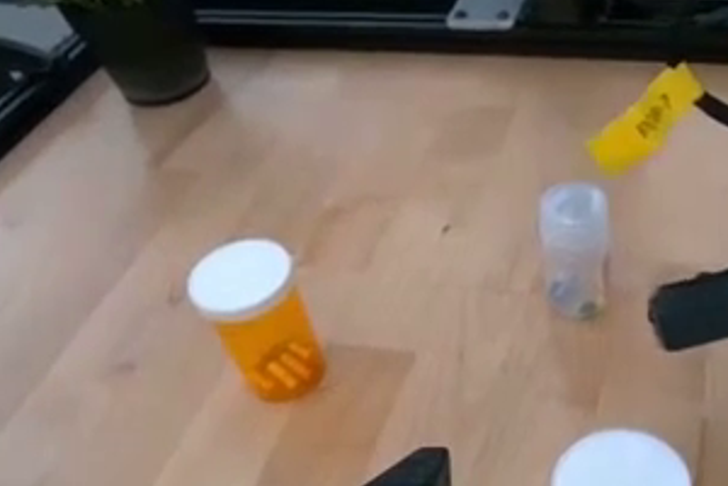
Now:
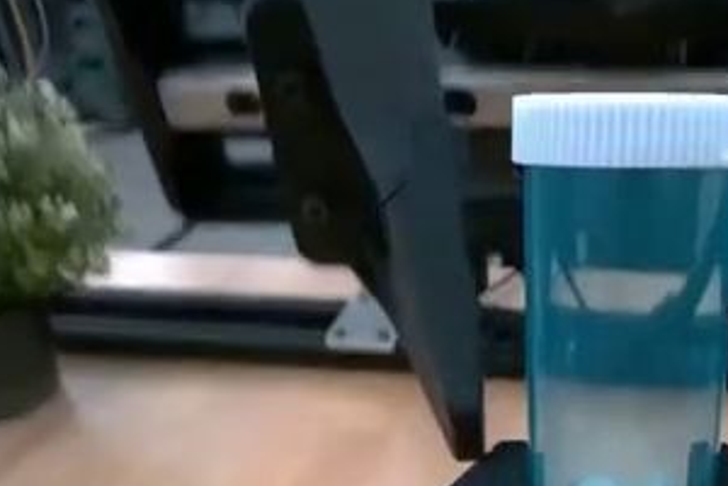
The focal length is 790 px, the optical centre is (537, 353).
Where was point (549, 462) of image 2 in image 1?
moved
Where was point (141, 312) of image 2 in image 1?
[270, 4]
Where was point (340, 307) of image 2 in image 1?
out of view
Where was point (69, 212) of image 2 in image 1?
out of view
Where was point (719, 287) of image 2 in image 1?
moved
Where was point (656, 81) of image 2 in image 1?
out of view
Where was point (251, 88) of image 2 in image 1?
out of view
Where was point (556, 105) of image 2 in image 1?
out of view
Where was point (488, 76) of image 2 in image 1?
out of view
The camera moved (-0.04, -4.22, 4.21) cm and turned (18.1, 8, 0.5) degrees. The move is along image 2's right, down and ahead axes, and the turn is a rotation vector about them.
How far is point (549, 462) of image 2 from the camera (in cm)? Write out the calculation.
Same point in image 1: it moved, so can't triangulate
Estimated depth ≈ 8.9 cm
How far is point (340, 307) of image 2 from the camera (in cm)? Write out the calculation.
Same point in image 1: out of view, so can't triangulate
Estimated depth ≈ 59.9 cm
